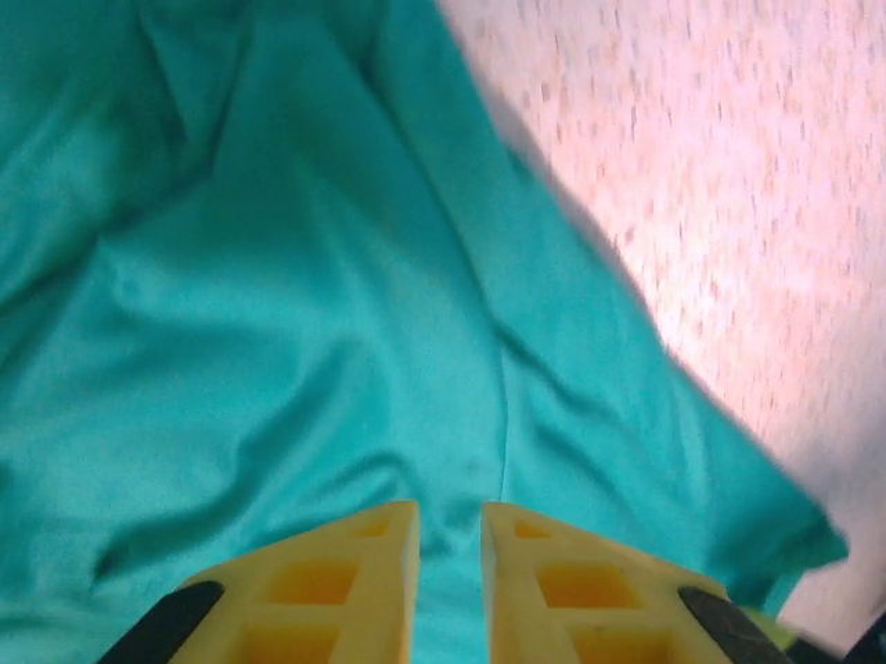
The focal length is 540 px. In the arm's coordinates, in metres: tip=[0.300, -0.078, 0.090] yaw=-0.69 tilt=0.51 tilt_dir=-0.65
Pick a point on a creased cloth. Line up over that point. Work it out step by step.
Creased cloth: at (276, 347)
Going straight down, the gripper lands at: (322, 349)
Offset right in the picture ≈ -0.013 m
Offset up in the picture ≈ 0.003 m
Picture right, in the arm's axes = (cos(yaw), sin(yaw)) = (cos(-0.69), sin(-0.69)) = (0.771, -0.637)
Picture up, in the arm's axes = (-sin(yaw), cos(yaw)) = (0.637, 0.771)
Move = offset right * picture right + offset up * picture up = -0.013 * (0.771, -0.637) + 0.003 * (0.637, 0.771) = (-0.008, 0.011) m
Goal = tip + move = (0.300, -0.078) + (-0.008, 0.011) = (0.292, -0.067) m
Length of the move = sqrt((-0.008)^2 + 0.011^2) = 0.014 m
Already lined up (within 0.02 m)? 0.014 < 0.02, so yes
